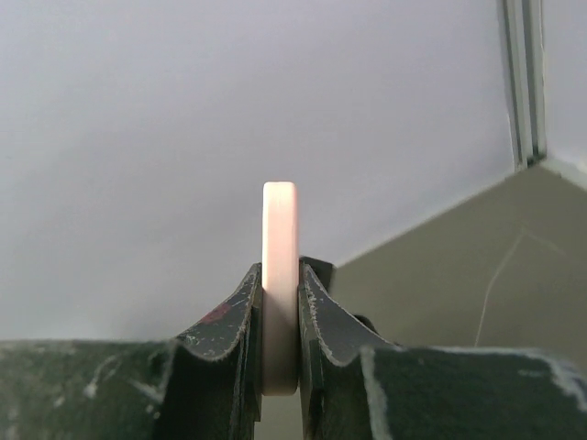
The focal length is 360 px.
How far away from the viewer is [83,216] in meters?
0.459

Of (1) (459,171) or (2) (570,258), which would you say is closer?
(2) (570,258)

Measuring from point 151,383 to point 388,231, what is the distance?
56.3 centimetres

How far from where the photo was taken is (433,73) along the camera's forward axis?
44.5 cm

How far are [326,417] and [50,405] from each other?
0.047 metres

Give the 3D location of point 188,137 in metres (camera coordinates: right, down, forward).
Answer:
(-0.126, -0.102, 0.430)

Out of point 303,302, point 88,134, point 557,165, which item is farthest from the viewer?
point 557,165

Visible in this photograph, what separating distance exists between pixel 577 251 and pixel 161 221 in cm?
48.9

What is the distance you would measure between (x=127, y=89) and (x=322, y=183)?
264 millimetres

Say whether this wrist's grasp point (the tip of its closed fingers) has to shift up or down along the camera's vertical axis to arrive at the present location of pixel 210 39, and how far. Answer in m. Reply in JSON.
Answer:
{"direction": "up", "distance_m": 0.215}

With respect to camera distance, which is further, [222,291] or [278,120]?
[222,291]

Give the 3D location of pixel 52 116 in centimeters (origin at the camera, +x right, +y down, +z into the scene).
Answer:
(-26.4, -11.6, 38.9)

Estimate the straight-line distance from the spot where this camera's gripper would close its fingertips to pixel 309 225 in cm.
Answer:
38.8

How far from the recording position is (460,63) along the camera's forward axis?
444mm

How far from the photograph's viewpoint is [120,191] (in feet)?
1.474

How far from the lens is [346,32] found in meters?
0.400

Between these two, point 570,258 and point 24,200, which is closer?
point 570,258

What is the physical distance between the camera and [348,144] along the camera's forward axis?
1.562 ft

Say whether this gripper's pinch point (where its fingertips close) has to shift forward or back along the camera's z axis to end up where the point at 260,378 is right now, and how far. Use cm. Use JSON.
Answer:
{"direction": "back", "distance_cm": 4.9}

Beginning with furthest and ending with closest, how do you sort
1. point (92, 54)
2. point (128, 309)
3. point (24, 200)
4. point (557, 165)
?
point (128, 309) > point (557, 165) > point (24, 200) > point (92, 54)

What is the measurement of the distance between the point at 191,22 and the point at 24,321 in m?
0.489

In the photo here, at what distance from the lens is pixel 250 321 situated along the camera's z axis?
90 millimetres

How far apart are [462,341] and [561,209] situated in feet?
0.675

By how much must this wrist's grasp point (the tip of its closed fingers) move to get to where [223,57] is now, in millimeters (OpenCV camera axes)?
(-73, -201, 241)

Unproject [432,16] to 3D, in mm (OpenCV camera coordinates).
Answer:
(159, -237, 407)

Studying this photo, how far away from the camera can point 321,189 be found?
50.6 cm

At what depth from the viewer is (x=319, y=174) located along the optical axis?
0.493 m
